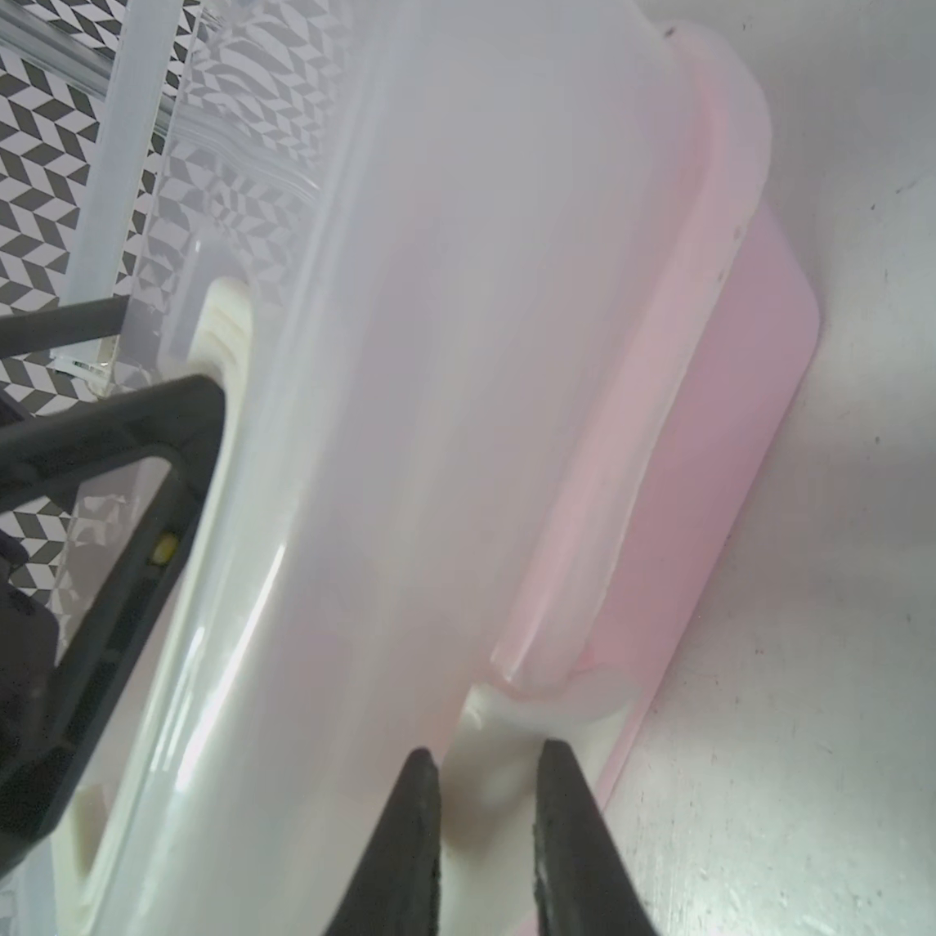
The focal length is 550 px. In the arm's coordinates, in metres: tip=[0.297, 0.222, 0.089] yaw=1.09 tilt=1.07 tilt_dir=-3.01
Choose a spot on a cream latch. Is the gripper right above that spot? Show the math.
Cream latch: pixel (515, 725)
Spot straight below the gripper: (669, 735)
Error right in the image ≈ 0.015 m (measured parallel to the ground, though from here the point appears left of the landing spot)
Error up in the image ≈ 0.008 m
Image right, in the arm's axes = (cos(yaw), sin(yaw)) = (cos(1.09), sin(1.09)) = (0.462, 0.887)
Image up, in the arm's axes = (-sin(yaw), cos(yaw)) = (-0.887, 0.462)
Move = error right * image right + error up * image up = 0.015 * (0.462, 0.887) + 0.008 * (-0.887, 0.462) = (0.000, 0.017) m
Goal = tip + move = (0.297, 0.222) + (0.000, 0.017) = (0.297, 0.239) m
Distance to move = sqrt(0.000^2 + 0.017^2) = 0.017 m
Lined up (within 0.02 m)? 0.017 < 0.02, so yes
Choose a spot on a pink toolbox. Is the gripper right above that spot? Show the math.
Pink toolbox: pixel (727, 480)
Spot straight below the gripper: (669, 735)
Error right in the image ≈ 0.028 m
Error up in the image ≈ 0.059 m
Image right, in the arm's axes = (cos(yaw), sin(yaw)) = (cos(1.09), sin(1.09)) = (0.462, 0.887)
Image up, in the arm's axes = (-sin(yaw), cos(yaw)) = (-0.887, 0.462)
Move = error right * image right + error up * image up = 0.028 * (0.462, 0.887) + 0.059 * (-0.887, 0.462) = (-0.039, 0.052) m
Goal = tip + move = (0.297, 0.222) + (-0.039, 0.052) = (0.258, 0.274) m
Distance to move = sqrt((-0.039)^2 + 0.052^2) = 0.065 m
Lined up (within 0.02 m)? 0.065 >= 0.02, so no
